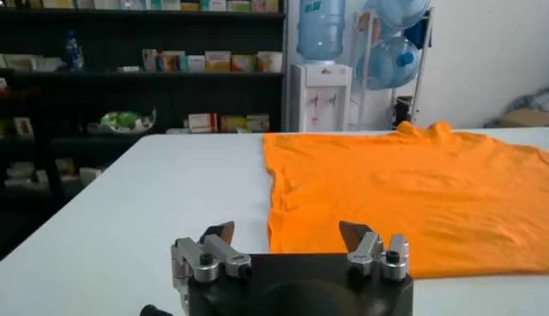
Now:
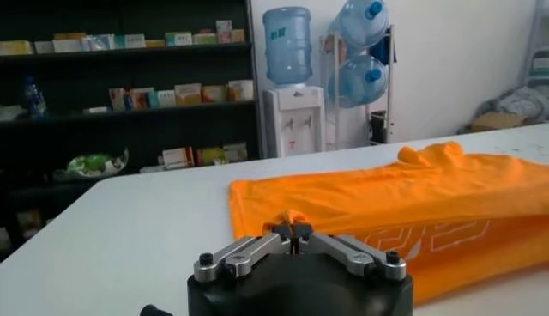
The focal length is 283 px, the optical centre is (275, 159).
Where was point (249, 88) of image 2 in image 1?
[278, 60]
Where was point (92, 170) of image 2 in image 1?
[122, 126]
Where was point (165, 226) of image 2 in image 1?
[204, 181]
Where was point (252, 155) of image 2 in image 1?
[274, 128]
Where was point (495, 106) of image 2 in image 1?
[529, 103]
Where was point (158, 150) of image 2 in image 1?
[184, 113]
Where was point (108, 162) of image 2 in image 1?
[138, 120]
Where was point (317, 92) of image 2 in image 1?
[346, 71]
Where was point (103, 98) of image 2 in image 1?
[136, 57]
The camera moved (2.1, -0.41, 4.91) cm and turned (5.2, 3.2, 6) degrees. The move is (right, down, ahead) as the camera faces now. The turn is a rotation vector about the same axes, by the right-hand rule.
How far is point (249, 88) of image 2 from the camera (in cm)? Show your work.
In image 1: (278, 60)
Lens distortion: small
With the camera's turn undone = (278, 60) rotated by (-5.2, -3.2, -6) degrees = (254, 89)
Shift in x = 254 − 249 = 5 px, too small to triangulate
Estimated depth ≈ 159.3 cm
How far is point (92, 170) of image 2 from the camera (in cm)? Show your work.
In image 1: (122, 126)
Lens distortion: small
With the camera's turn undone = (122, 126) rotated by (-5.2, -3.2, -6) degrees = (100, 169)
Shift in x = 100 − 92 = 8 px, too small to triangulate
Estimated depth ≈ 156.4 cm
